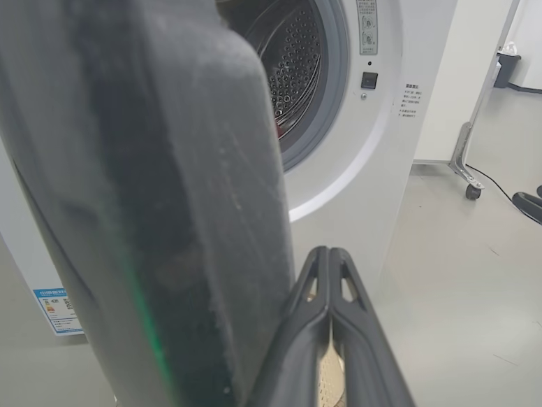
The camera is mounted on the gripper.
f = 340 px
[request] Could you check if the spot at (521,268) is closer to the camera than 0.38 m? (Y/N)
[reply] N
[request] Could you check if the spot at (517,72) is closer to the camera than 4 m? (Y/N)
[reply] Y
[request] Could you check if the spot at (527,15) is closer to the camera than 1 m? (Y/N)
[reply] N
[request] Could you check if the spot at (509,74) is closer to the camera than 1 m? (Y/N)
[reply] N
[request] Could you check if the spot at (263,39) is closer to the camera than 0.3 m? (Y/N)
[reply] N
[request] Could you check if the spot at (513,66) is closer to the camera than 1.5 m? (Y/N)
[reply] N
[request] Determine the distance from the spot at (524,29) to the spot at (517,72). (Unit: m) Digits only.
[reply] 0.31
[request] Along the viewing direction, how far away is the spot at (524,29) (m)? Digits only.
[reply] 2.23
